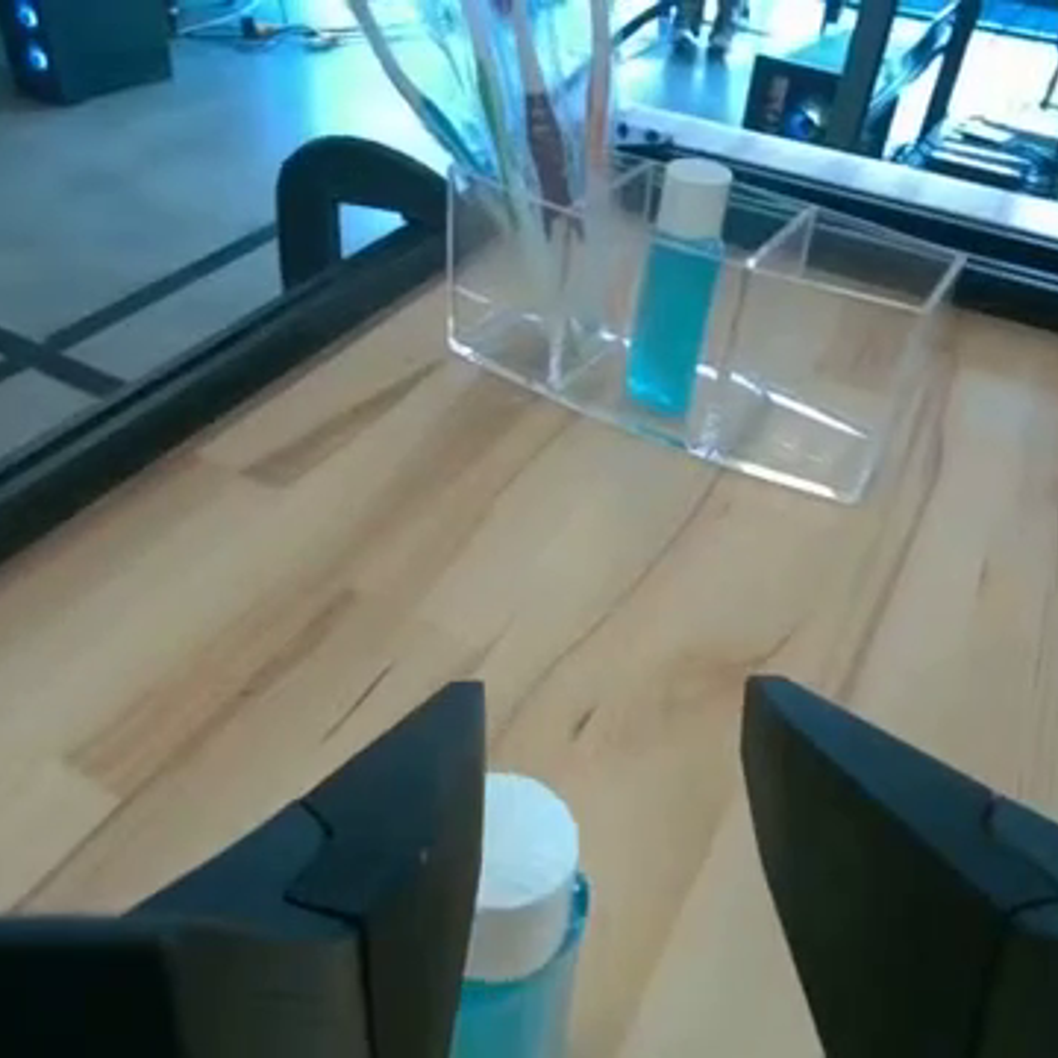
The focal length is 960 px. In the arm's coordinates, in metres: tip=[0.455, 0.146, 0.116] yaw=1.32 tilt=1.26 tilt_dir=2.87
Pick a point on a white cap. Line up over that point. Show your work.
White cap: at (530, 853)
Going straight down, the gripper lands at: (595, 874)
Offset right in the picture ~ -0.010 m
Offset up in the picture ~ 0.003 m
Picture right, in the arm's axes = (cos(yaw), sin(yaw)) = (cos(1.32), sin(1.32)) = (0.248, 0.969)
Picture up, in the arm's axes = (-sin(yaw), cos(yaw)) = (-0.969, 0.248)
Move = offset right * picture right + offset up * picture up = -0.010 * (0.248, 0.969) + 0.003 * (-0.969, 0.248) = (-0.005, -0.009) m
Target = tip + move = (0.455, 0.146) + (-0.005, -0.009) = (0.450, 0.137) m
Length of the move = sqrt((-0.005)**2 + (-0.009)**2) = 0.010 m
Lined up already (within 0.02 m)? 0.010 < 0.02, so yes
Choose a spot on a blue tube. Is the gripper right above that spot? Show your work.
Blue tube: at (671, 295)
Going straight down, the gripper lands at: (595, 874)
Offset right in the picture ~ 0.040 m
Offset up in the picture ~ 0.251 m
Picture right, in the arm's axes = (cos(yaw), sin(yaw)) = (cos(1.32), sin(1.32)) = (0.248, 0.969)
Picture up, in the arm's axes = (-sin(yaw), cos(yaw)) = (-0.969, 0.248)
Move = offset right * picture right + offset up * picture up = 0.040 * (0.248, 0.969) + 0.251 * (-0.969, 0.248) = (-0.233, 0.101) m
Target = tip + move = (0.455, 0.146) + (-0.233, 0.101) = (0.222, 0.247) m
Length of the move = sqrt((-0.233)**2 + 0.101**2) = 0.254 m
Lined up (within 0.02 m)? 0.254 >= 0.02, so no
